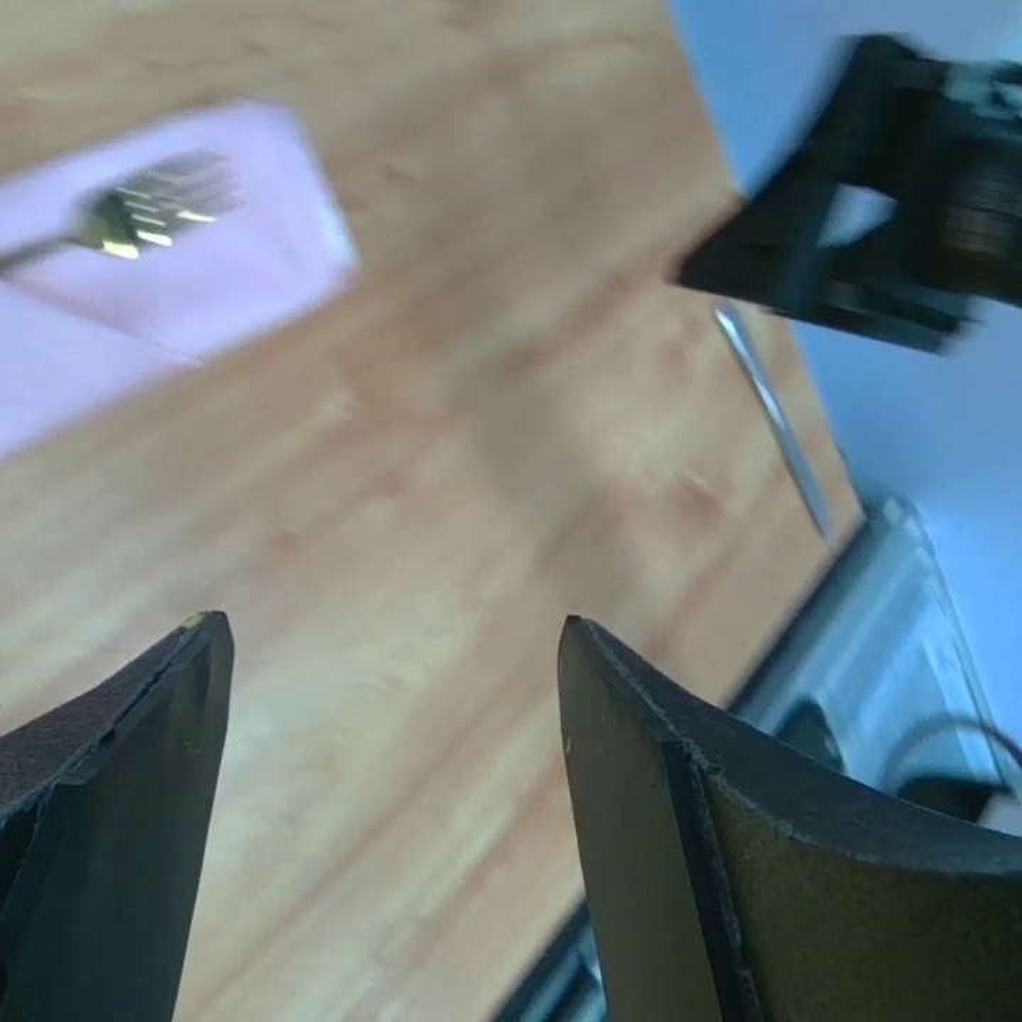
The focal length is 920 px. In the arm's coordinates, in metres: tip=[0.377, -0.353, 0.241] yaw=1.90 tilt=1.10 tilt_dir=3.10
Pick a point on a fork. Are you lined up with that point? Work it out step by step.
Fork: pixel (175, 196)
Going straight down, the gripper lands at: (36, 621)
Offset right in the image: about 0.036 m
Offset up in the image: about 0.161 m
Image right, in the arm's axes = (cos(yaw), sin(yaw)) = (cos(1.90), sin(1.90)) = (-0.323, 0.946)
Image up, in the arm's axes = (-sin(yaw), cos(yaw)) = (-0.946, -0.323)
Move = offset right * image right + offset up * image up = 0.036 * (-0.323, 0.946) + 0.161 * (-0.946, -0.323) = (-0.164, -0.018) m
Goal = tip + move = (0.377, -0.353) + (-0.164, -0.018) = (0.213, -0.371) m
Distance to move = sqrt((-0.164)^2 + (-0.018)^2) = 0.165 m
Lined up (within 0.02 m)? 0.165 >= 0.02, so no
